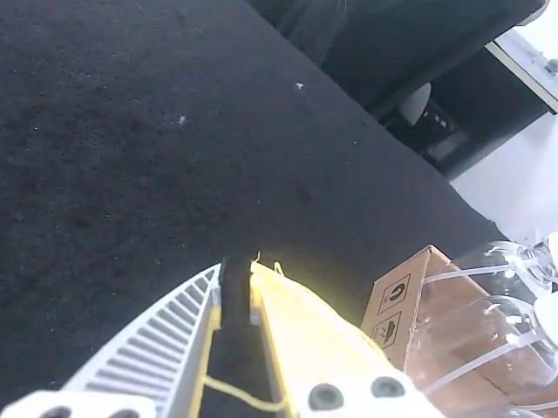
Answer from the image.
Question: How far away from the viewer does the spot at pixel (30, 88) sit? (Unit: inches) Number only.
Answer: 8.7

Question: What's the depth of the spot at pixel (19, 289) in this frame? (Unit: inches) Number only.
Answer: 6.5

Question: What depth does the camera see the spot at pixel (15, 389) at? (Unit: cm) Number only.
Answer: 14.6

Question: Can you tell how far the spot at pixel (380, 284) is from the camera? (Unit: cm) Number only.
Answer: 26.9

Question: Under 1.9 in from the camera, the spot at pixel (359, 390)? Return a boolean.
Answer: False

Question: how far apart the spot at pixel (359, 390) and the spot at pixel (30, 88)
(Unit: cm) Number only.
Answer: 23.0

